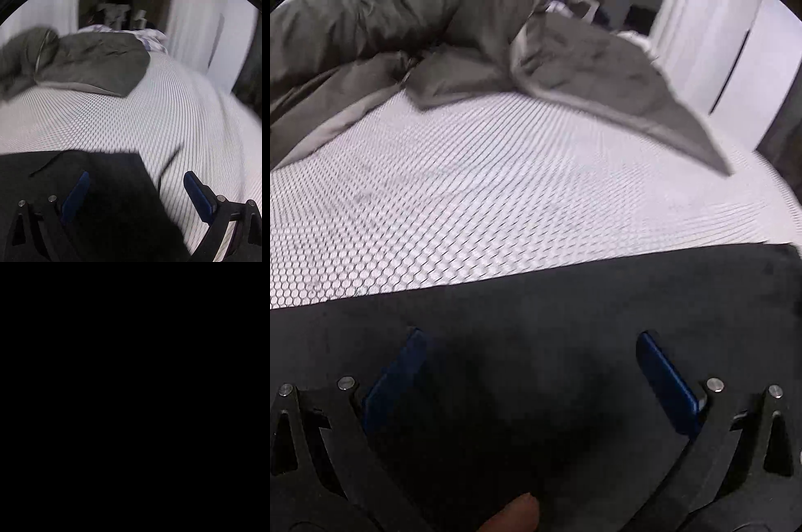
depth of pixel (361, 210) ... 21.0 cm.
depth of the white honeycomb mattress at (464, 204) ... 24.1 cm.
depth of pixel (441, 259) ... 20.1 cm.
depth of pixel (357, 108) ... 27.7 cm.
